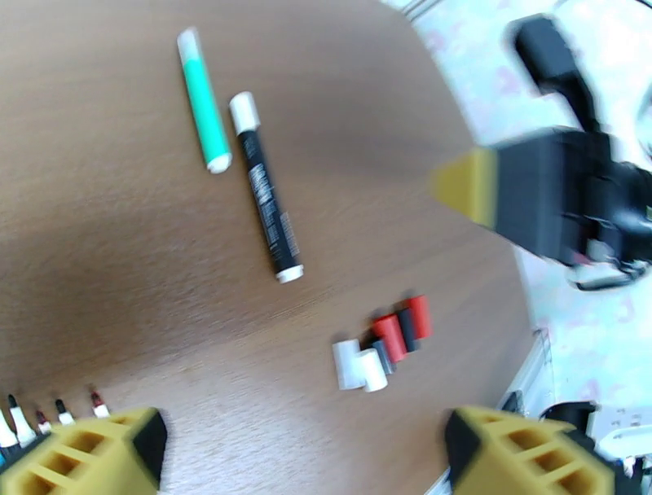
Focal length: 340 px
> How far is the white cap near (245, 112) to point (397, 291)?
A. 6 inches B. 8 inches
B
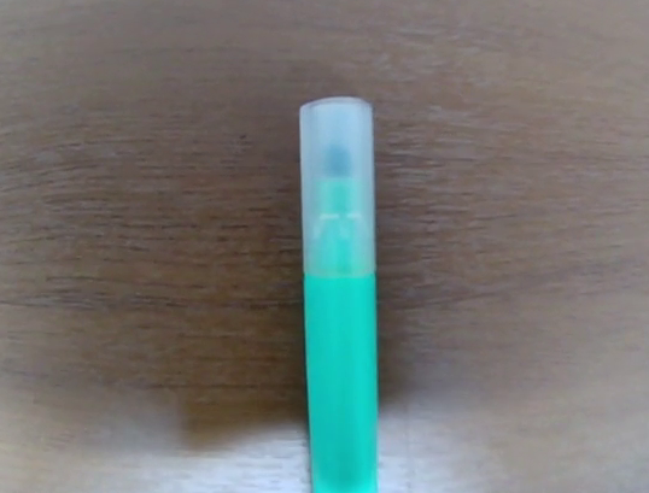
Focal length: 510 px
> How far is point (317, 483) to point (541, 250)?
A. 5 inches B. 3 inches
B
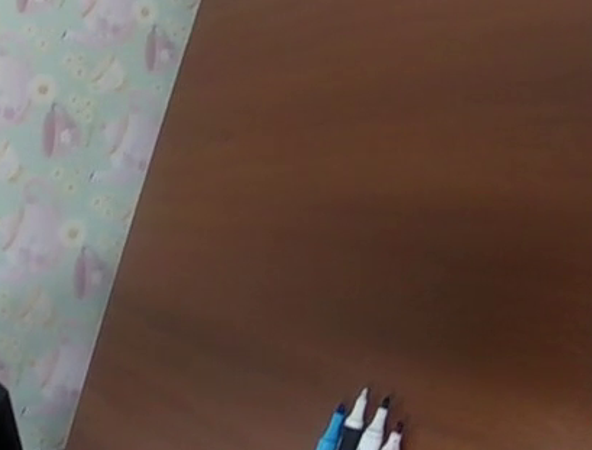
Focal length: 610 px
> How far is point (429, 184) to point (565, 36)?
A. 16 inches B. 6 inches C. 10 inches D. 3 inches
B
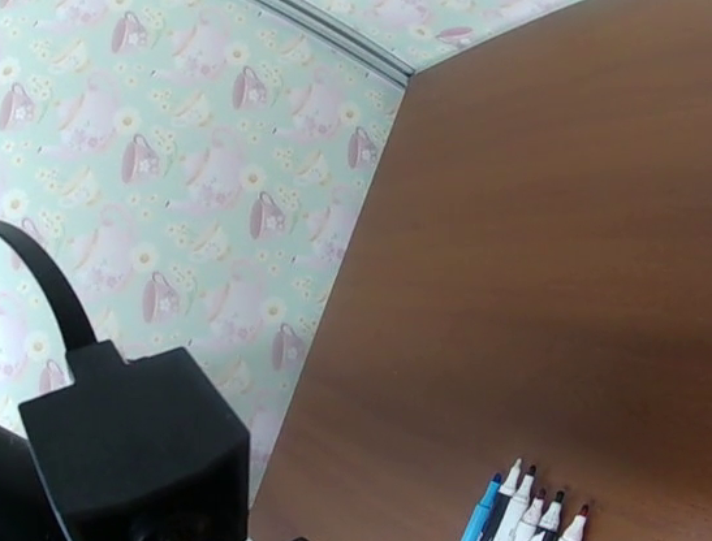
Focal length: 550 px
> How far is point (52, 480) to point (225, 116)?
A. 19 inches B. 28 inches
B
